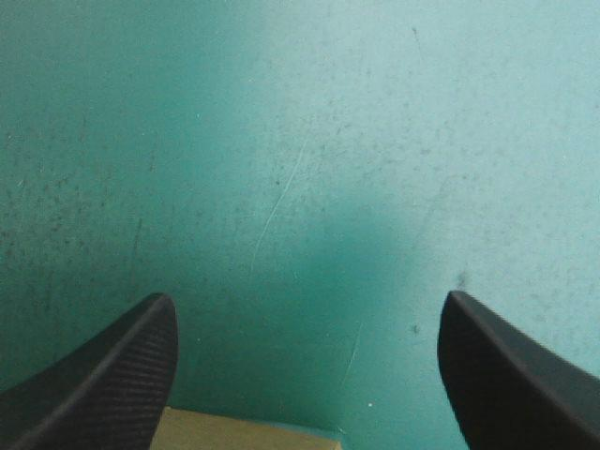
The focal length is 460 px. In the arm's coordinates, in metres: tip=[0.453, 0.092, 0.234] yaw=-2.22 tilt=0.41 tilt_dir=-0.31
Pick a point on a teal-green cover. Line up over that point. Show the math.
Teal-green cover: at (300, 169)
Going straight down, the gripper lands at: (336, 265)
Error right in the picture ≈ -0.023 m
Error up in the picture ≈ 0.057 m
Picture right, in the arm's axes = (cos(yaw), sin(yaw)) = (cos(-2.22), sin(-2.22)) = (-0.605, -0.797)
Picture up, in the arm's axes = (-sin(yaw), cos(yaw)) = (0.797, -0.605)
Move = error right · picture right + error up · picture up = -0.023 · (-0.605, -0.797) + 0.057 · (0.797, -0.605) = (0.059, -0.016) m
Target = tip + move = (0.453, 0.092) + (0.059, -0.016) = (0.512, 0.076) m
Distance to move = √(0.059² + (-0.016)²) = 0.061 m
Lined up to begin with (within 0.02 m)? 0.061 ≥ 0.02, so no
